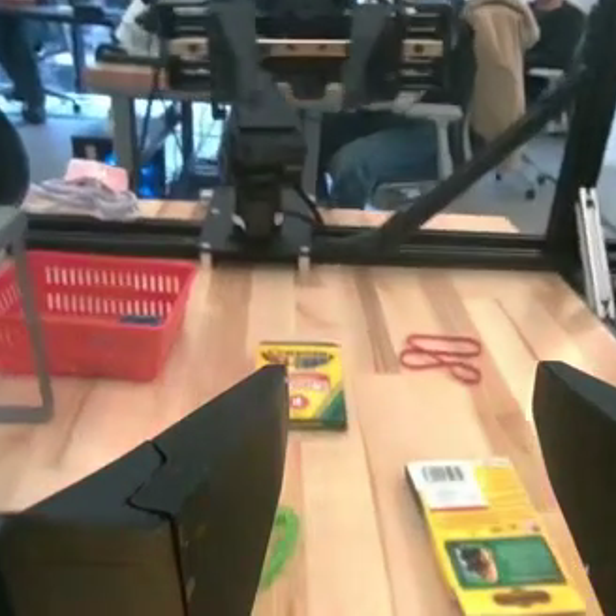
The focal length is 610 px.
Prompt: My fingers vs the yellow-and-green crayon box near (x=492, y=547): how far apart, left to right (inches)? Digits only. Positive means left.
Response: -2.5

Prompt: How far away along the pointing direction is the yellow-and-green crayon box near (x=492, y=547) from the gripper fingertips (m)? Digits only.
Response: 0.179

